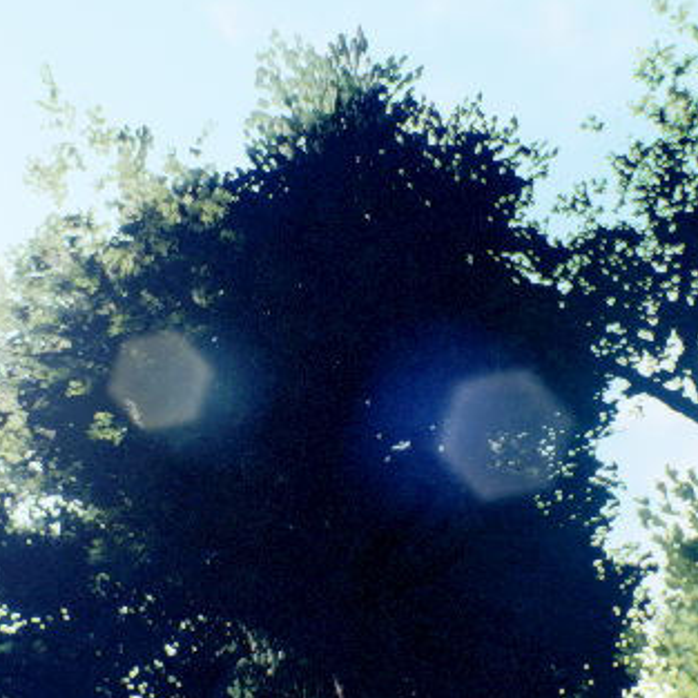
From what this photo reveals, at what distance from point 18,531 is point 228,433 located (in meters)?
10.9

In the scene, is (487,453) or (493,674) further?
(493,674)

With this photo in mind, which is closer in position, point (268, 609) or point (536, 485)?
point (268, 609)

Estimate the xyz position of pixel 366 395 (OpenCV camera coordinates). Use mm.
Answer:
(625, 1828, 26758)

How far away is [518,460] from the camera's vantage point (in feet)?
131

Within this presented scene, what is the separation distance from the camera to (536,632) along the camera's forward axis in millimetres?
36986

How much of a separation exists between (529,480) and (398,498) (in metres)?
10.5

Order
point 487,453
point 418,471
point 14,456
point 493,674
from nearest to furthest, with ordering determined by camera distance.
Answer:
1. point 14,456
2. point 418,471
3. point 487,453
4. point 493,674

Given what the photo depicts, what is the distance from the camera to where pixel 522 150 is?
2175cm

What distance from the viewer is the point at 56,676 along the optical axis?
25.3 m

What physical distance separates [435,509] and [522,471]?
7364 mm

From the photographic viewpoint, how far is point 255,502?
914 inches

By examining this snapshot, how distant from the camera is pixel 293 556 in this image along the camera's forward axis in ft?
75.4

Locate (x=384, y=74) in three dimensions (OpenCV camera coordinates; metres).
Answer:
(1.06, -8.51, 23.24)

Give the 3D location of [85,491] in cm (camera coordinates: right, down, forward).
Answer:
(-826, 450, 2162)

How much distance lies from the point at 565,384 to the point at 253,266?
1311cm

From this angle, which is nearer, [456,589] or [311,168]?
[311,168]

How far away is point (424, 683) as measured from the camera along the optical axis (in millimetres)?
36062

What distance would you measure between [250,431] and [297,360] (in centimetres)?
744

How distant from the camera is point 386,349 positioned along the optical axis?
27.9 m

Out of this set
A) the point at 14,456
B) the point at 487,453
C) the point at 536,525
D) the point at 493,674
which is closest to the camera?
the point at 14,456

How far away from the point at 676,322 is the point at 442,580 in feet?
55.7

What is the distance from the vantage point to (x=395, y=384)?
2846cm
